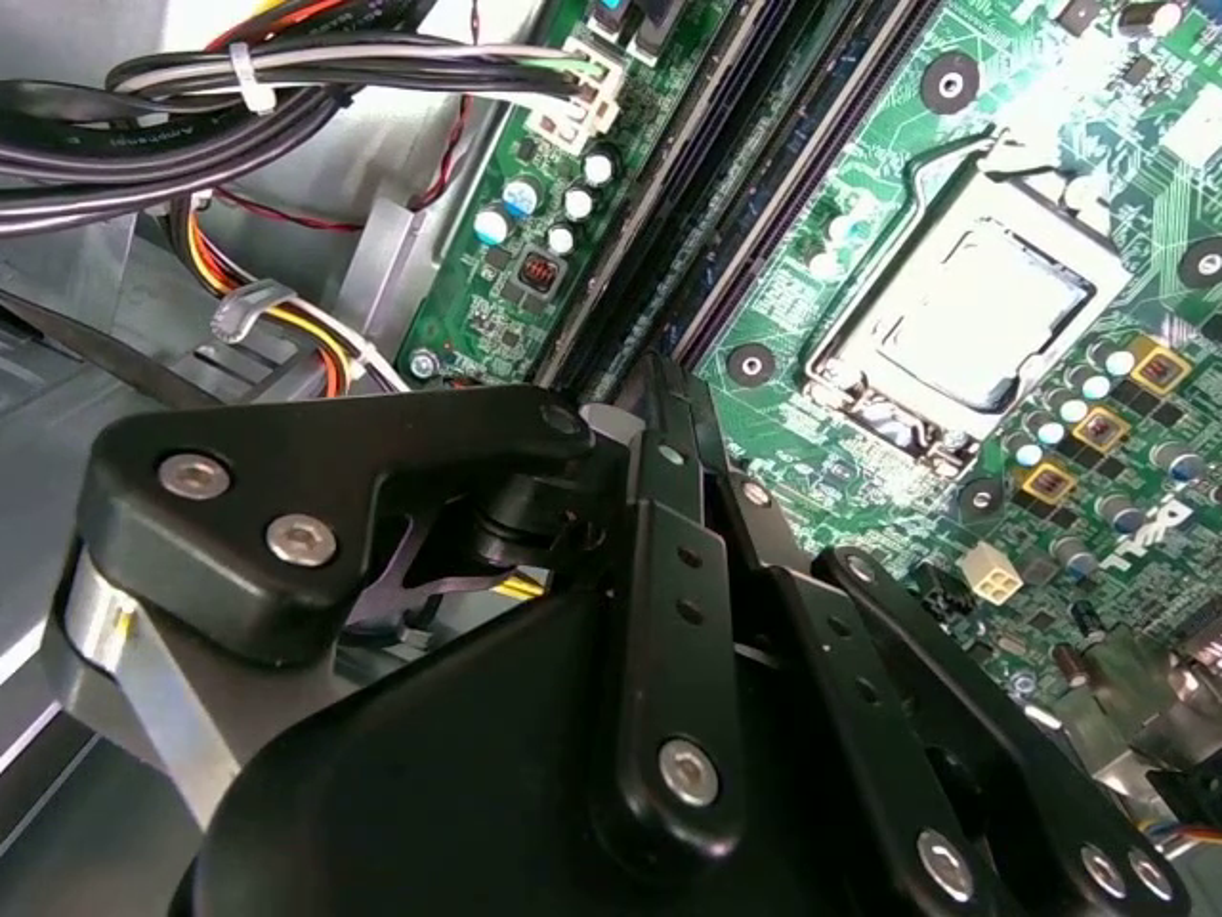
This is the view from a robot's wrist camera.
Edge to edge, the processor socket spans 6.5 centimetres.
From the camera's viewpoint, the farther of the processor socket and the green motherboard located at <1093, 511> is the green motherboard.
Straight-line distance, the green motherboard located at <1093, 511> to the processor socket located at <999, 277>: 7.8 centimetres.
